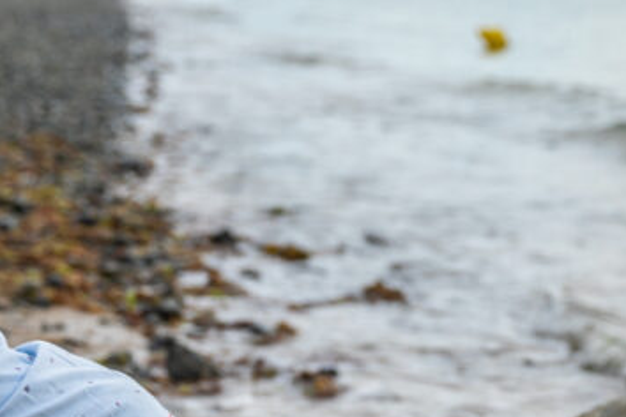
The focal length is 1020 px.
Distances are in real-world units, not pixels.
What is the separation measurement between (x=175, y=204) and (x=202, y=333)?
3.94 meters

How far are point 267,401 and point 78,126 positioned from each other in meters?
8.78

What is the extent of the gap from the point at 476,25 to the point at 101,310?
51.0 m

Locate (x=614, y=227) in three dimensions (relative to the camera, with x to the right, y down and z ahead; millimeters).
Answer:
(3402, 219, 11667)

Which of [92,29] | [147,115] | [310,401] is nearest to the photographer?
[310,401]

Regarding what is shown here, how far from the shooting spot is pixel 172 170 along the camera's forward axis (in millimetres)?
12636

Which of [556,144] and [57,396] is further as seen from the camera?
[556,144]

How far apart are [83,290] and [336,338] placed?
6.00 feet

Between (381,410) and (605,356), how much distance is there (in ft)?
6.80

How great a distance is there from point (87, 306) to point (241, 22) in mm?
44236

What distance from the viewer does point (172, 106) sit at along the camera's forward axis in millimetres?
18691

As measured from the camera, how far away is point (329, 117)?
19777mm

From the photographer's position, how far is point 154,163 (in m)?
12.7

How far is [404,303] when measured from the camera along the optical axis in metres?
8.18

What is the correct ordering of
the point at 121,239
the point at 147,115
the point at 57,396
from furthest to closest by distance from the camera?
the point at 147,115 → the point at 121,239 → the point at 57,396

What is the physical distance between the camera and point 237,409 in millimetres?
5769

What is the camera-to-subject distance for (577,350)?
24.3 feet

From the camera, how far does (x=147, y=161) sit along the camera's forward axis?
12517 mm

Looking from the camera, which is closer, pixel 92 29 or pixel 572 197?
pixel 572 197

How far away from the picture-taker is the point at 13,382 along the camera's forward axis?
2674 mm

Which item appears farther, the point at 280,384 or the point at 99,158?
the point at 99,158

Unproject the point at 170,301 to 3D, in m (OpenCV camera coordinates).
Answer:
(-1.01, 0.66, 7.21)

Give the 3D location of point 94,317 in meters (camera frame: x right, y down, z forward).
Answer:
(-1.46, 0.73, 6.74)
